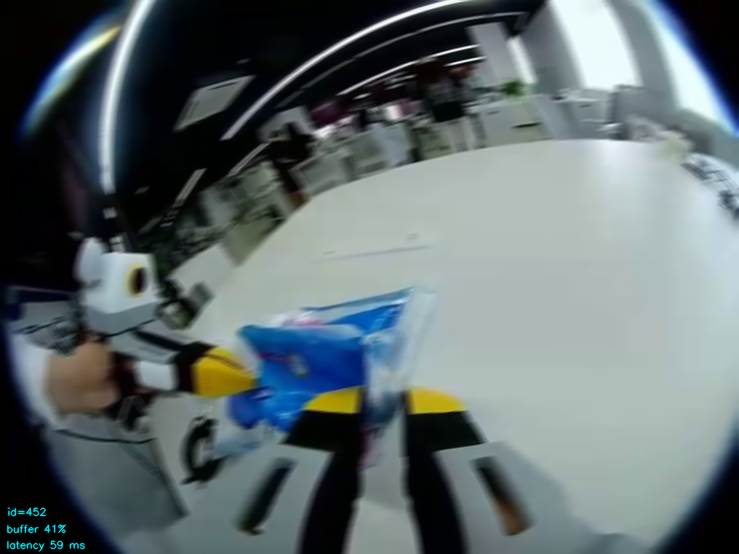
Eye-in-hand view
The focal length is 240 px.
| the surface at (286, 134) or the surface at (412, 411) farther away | surface at (286, 134) |
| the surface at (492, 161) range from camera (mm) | 605 |
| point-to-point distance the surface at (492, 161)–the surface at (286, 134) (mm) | 3224 |
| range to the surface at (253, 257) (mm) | 809 |
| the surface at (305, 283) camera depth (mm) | 475 |
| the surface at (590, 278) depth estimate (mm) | 209 |
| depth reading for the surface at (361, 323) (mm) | 142 |
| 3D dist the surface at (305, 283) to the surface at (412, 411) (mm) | 428 |
